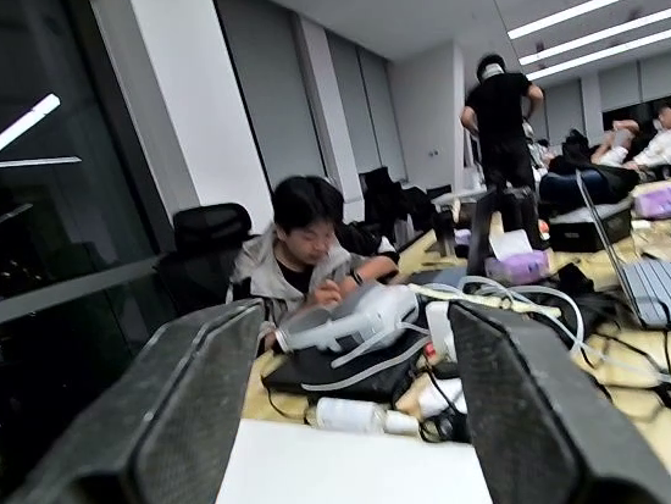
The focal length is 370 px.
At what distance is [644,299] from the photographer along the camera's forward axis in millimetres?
622

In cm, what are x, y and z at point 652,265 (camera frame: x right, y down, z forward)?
(69.3, 2.9, 77.8)

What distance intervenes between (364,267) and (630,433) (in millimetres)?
1243

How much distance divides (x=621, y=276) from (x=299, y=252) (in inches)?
31.50

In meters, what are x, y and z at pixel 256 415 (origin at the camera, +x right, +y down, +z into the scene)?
(-0.129, 0.268, 0.594)

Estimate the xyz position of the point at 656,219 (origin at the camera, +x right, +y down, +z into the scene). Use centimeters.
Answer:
(106.9, -11.0, 119.2)

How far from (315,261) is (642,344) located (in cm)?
84.8

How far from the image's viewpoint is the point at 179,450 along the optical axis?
0.196 feet

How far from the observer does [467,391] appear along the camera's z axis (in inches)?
3.28

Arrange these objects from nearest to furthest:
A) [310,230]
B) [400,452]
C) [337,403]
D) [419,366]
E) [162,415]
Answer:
[162,415] → [400,452] → [337,403] → [419,366] → [310,230]

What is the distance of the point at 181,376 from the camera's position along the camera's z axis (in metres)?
0.063

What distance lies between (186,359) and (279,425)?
530 mm

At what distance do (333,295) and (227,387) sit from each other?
95.7cm

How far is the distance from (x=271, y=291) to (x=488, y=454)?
1.069 m

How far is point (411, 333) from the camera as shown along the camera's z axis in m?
0.693

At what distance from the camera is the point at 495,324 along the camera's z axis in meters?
0.073

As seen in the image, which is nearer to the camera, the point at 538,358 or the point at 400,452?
the point at 538,358

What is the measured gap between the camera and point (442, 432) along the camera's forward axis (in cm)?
41.9

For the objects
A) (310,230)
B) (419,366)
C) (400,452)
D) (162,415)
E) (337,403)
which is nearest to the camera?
(162,415)

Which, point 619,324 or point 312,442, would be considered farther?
point 619,324

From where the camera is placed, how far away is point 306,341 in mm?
697

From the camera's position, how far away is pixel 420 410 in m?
0.474

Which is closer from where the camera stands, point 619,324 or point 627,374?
point 627,374
